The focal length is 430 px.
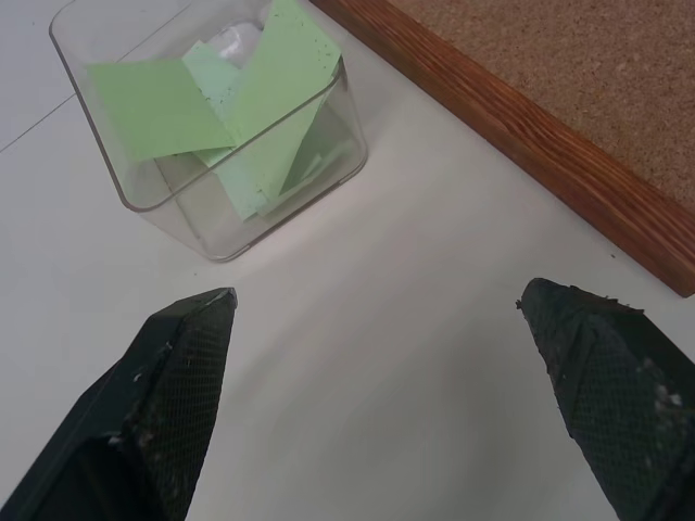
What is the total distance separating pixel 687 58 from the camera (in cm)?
17.9

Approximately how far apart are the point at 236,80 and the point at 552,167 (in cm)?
16.5

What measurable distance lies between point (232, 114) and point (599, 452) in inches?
8.55

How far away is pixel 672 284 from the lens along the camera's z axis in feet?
0.54

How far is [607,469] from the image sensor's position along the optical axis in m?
0.07

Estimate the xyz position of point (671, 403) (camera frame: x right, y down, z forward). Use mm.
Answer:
(45, 20, 58)

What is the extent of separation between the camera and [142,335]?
0.07 m

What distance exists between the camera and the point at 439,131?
0.21 meters

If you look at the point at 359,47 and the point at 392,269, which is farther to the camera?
the point at 359,47

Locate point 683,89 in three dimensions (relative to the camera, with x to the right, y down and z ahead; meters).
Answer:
(0.141, -0.073, 0.177)

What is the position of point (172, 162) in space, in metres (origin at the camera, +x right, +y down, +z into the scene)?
(-0.091, -0.052, 0.219)

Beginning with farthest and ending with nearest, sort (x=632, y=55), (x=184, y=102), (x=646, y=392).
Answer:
(x=184, y=102), (x=632, y=55), (x=646, y=392)

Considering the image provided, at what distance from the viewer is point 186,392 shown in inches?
2.79

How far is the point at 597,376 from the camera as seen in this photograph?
0.07 m

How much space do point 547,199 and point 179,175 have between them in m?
0.18

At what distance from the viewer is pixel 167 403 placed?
6.4 cm

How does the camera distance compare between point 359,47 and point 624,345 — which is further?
point 359,47

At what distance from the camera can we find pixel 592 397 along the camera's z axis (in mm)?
74

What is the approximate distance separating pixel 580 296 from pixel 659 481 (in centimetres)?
3.4

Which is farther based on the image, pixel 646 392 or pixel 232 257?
pixel 232 257

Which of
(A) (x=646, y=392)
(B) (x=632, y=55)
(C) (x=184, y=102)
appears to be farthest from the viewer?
(C) (x=184, y=102)

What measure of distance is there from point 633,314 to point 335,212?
0.516ft

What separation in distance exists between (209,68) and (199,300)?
0.20 meters
